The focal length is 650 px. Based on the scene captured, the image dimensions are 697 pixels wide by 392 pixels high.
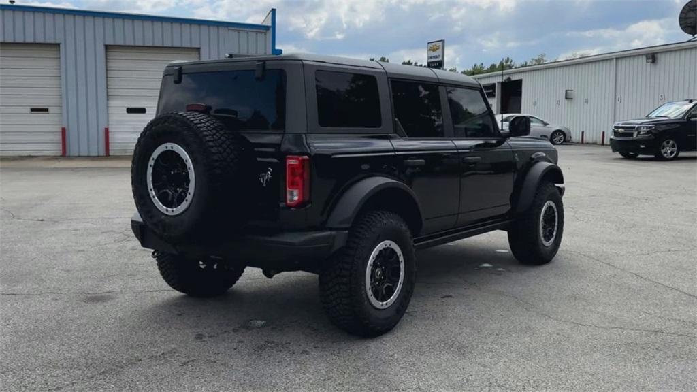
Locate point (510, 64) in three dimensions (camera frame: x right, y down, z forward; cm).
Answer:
(1425, -1161, 5731)

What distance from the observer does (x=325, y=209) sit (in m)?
4.11

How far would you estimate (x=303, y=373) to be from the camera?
3.77m

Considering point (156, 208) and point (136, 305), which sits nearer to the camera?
point (156, 208)

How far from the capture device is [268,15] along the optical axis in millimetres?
21406

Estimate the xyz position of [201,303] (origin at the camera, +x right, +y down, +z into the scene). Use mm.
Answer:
(-1171, 856, 5191)

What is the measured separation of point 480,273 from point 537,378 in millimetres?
2552

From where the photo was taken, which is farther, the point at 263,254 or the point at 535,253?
the point at 535,253

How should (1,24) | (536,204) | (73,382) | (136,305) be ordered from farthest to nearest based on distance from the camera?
(1,24) > (536,204) > (136,305) > (73,382)

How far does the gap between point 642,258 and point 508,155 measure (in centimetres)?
204

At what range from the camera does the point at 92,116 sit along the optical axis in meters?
20.0

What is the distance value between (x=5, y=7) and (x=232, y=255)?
18.6 metres

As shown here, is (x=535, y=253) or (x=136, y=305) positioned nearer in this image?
(x=136, y=305)

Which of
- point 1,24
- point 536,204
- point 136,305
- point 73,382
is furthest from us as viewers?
point 1,24

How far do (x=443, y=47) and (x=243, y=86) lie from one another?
15729 mm

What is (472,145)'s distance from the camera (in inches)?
222

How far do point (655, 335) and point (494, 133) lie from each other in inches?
94.1

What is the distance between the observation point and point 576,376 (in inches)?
147

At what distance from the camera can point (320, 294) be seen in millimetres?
4246

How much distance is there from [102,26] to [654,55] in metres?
21.5

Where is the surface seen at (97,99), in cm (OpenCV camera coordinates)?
(-770, -296, 1997)

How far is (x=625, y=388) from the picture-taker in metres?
3.58

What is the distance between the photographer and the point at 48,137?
20.1 m
